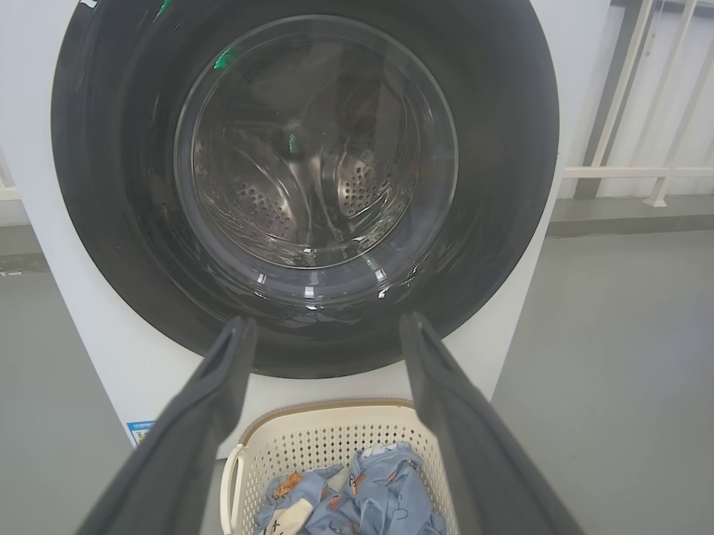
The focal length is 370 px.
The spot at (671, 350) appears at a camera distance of 0.874 m.
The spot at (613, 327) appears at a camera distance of 0.944 m.
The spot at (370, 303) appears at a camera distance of 0.460 m.
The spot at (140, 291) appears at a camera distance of 0.371 m.
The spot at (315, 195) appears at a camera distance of 0.454 m.
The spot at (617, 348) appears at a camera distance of 0.877 m.
